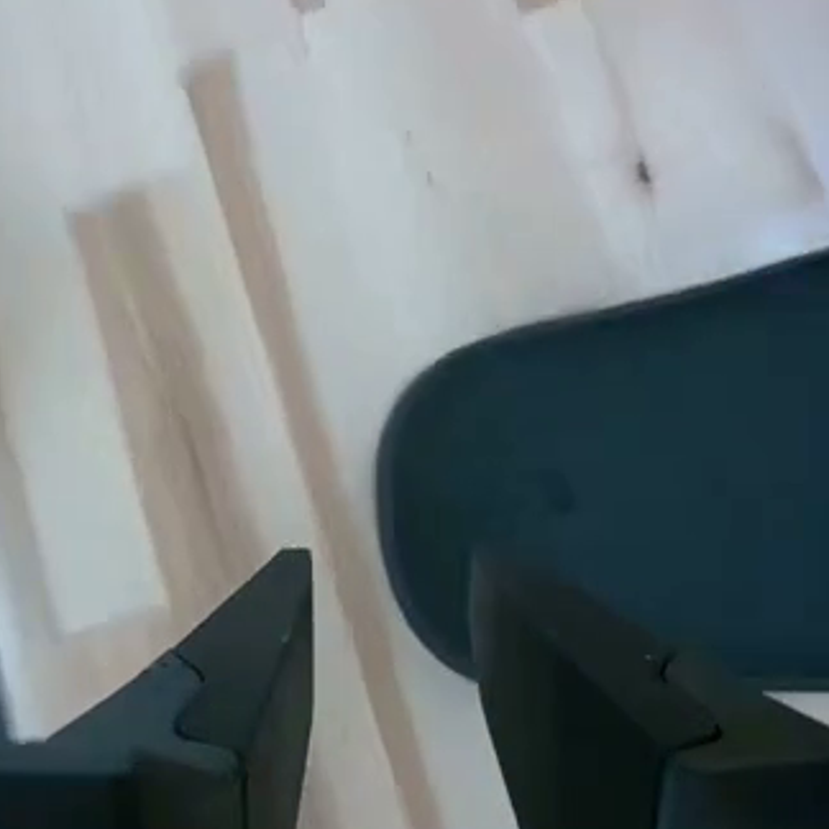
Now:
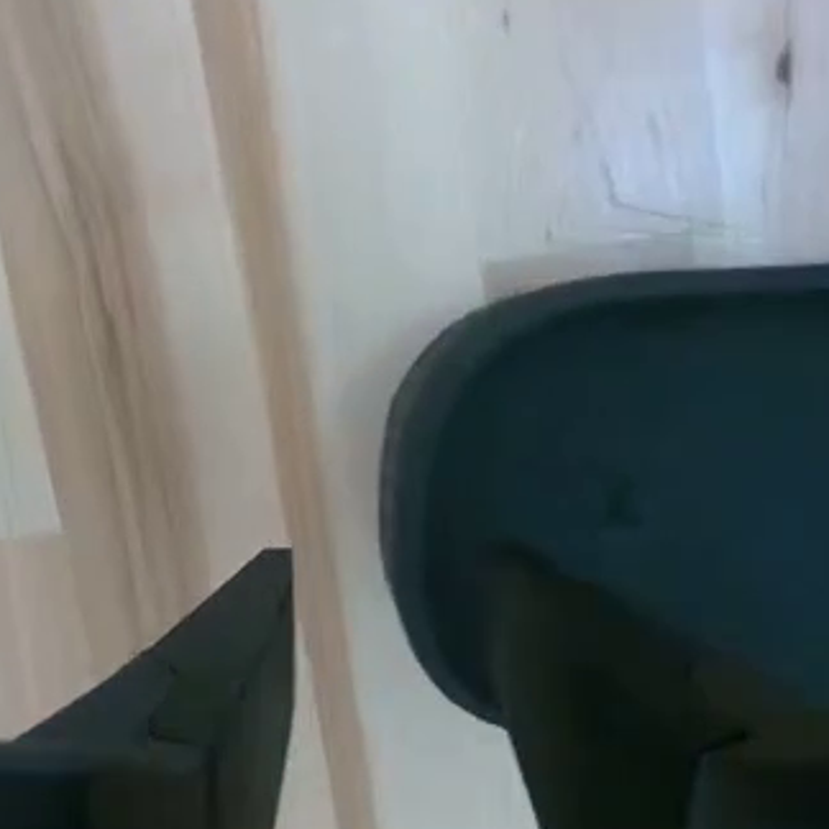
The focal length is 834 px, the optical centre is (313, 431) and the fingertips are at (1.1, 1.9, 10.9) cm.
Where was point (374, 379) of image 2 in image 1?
[372, 444]
